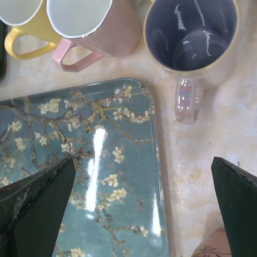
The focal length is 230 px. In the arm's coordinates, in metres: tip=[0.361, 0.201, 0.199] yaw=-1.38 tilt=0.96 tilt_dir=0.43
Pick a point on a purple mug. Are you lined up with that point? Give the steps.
Purple mug: at (191, 33)
Where the gripper would land, going straight down: (186, 151)
Offset right in the picture ≈ 0.012 m
Offset up in the picture ≈ 0.156 m
Picture right, in the arm's axes = (cos(yaw), sin(yaw)) = (cos(-1.38), sin(-1.38)) = (0.190, -0.982)
Picture up, in the arm's axes = (-sin(yaw), cos(yaw)) = (0.982, 0.190)
Move = offset right · picture right + offset up · picture up = 0.012 · (0.190, -0.982) + 0.156 · (0.982, 0.190) = (0.155, 0.018) m
Target = tip + move = (0.361, 0.201) + (0.155, 0.018) = (0.516, 0.219) m
Length of the move = √(0.155² + 0.018²) = 0.156 m
Lined up (within 0.02 m)? 0.156 ≥ 0.02, so no
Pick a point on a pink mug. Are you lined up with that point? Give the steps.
Pink mug: at (99, 27)
Where the gripper would land, going straight down: (186, 151)
Offset right in the picture ≈ -0.070 m
Offset up in the picture ≈ 0.131 m
Picture right, in the arm's axes = (cos(yaw), sin(yaw)) = (cos(-1.38), sin(-1.38)) = (0.190, -0.982)
Picture up, in the arm's axes = (-sin(yaw), cos(yaw)) = (0.982, 0.190)
Move = offset right · picture right + offset up · picture up = -0.070 · (0.190, -0.982) + 0.131 · (0.982, 0.190) = (0.115, 0.094) m
Target = tip + move = (0.361, 0.201) + (0.115, 0.094) = (0.476, 0.295) m
Length of the move = √(0.115² + 0.094²) = 0.149 m
Lined up (within 0.02 m)? 0.149 ≥ 0.02, so no
